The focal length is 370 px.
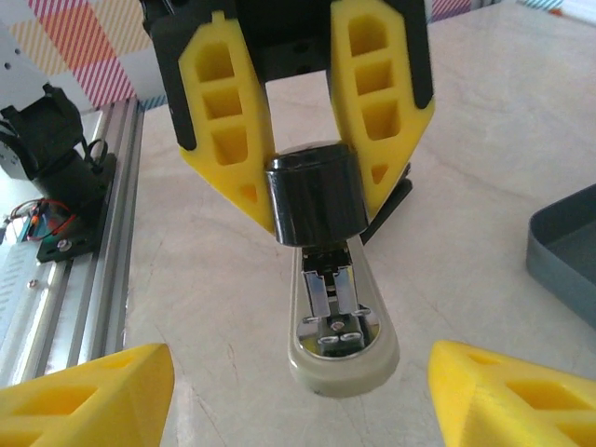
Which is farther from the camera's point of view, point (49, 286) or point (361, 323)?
point (49, 286)

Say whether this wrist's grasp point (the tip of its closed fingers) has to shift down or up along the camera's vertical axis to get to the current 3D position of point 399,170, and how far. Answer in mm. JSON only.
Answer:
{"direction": "up", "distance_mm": 51}

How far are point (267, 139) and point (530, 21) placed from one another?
0.706m

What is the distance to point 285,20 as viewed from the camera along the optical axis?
0.435 feet

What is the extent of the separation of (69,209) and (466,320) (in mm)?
445

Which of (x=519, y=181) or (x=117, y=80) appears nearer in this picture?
(x=519, y=181)

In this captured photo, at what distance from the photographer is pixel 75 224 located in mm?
432

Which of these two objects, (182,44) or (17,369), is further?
(17,369)

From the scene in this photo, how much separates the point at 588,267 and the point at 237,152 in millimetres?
299

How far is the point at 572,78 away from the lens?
1.523ft

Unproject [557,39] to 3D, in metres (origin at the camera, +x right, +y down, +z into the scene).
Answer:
(0.394, -0.277, 0.543)

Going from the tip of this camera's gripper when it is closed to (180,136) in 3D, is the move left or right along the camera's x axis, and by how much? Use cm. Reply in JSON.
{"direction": "left", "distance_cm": 3.5}

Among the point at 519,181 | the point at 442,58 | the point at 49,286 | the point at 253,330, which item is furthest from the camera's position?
the point at 442,58

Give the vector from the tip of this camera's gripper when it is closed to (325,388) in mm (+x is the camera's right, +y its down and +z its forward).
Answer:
(8, 14, 17)

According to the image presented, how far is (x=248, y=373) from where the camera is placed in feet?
0.902

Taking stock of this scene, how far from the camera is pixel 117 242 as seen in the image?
1.350 feet

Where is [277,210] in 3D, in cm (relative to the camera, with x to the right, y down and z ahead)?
(-0.4, -0.4, 9.9)

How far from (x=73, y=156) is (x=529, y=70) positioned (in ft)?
1.977

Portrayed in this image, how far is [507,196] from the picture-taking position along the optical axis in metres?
0.347

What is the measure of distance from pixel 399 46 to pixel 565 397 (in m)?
0.092

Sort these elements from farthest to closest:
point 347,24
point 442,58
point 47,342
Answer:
point 442,58
point 47,342
point 347,24

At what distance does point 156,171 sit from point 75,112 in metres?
0.119

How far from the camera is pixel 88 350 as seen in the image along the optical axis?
0.318m

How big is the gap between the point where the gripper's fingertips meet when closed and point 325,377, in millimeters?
21

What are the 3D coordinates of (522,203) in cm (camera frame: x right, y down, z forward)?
(21.3, -2.0, 33.8)

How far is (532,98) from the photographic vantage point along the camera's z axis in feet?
1.481

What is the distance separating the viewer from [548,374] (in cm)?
7.0
